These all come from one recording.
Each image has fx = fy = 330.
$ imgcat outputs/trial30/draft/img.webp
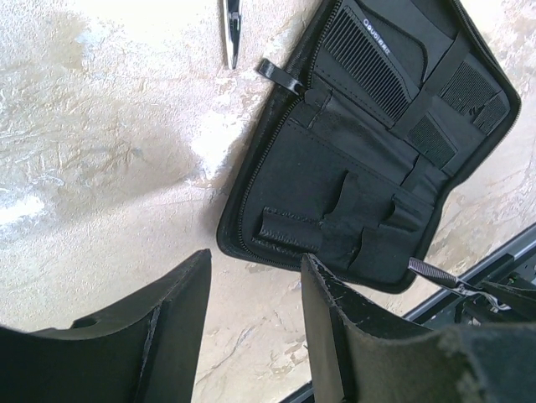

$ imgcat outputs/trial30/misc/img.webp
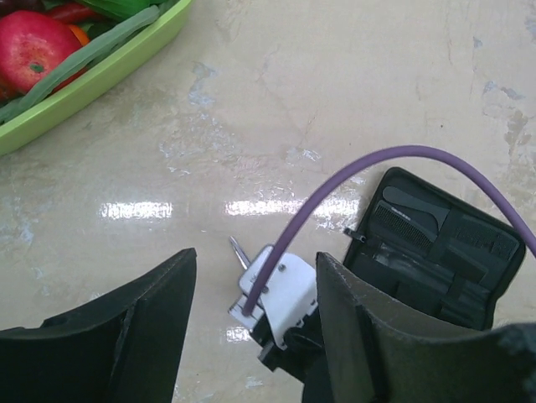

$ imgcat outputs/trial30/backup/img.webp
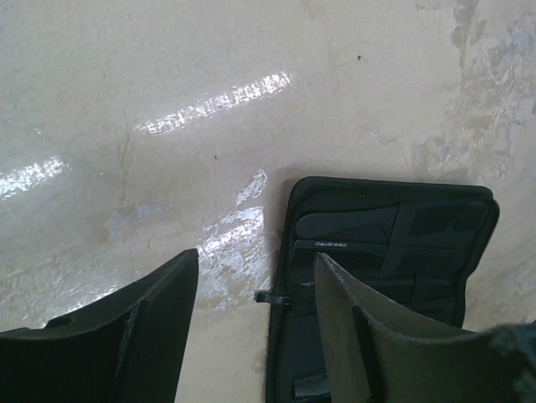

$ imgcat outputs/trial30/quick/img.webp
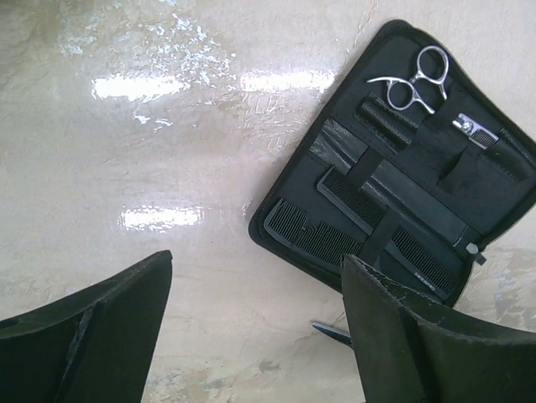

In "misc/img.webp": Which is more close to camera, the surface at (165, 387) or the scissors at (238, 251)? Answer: In the depth comparison of the surface at (165, 387) and the scissors at (238, 251), the closer one is the surface at (165, 387).
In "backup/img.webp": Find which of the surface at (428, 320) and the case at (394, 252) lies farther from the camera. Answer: Of the surface at (428, 320) and the case at (394, 252), the more distant from the viewpoint is the case at (394, 252).
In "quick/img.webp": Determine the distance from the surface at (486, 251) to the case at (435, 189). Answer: The actual distance between the surface at (486, 251) and the case at (435, 189) is close to 10.1cm.
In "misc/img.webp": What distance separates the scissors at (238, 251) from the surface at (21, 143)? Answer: The segment joining the scissors at (238, 251) and the surface at (21, 143) has a length of 26.2cm.
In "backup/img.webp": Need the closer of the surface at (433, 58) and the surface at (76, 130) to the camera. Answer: Checking the surface at (433, 58) against the surface at (76, 130), the one with less depth is the surface at (76, 130).
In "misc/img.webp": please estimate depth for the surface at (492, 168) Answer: Along the camera's viewing axis, the surface at (492, 168) is 47.4cm out.
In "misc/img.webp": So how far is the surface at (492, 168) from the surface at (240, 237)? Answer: The estimated distance from the surface at (240, 237) to the surface at (492, 168) is 38.0cm.
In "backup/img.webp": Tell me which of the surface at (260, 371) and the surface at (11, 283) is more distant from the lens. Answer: Comparing the surface at (11, 283) and the surface at (260, 371), the more distant object is the surface at (260, 371).
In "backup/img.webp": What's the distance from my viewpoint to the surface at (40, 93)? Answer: From the lens, the surface at (40, 93) is about 19.3cm away.
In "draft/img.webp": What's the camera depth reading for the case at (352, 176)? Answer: The case at (352, 176) sits 24.4cm from the camera.
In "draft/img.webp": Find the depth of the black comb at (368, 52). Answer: The black comb at (368, 52) has a depth from the camera of 20.3cm.
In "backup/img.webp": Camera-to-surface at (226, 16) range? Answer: The surface at (226, 16) is at a depth of 22.5cm.
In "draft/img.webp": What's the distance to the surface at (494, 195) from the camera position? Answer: The distance from the camera to the surface at (494, 195) is 38.6cm.
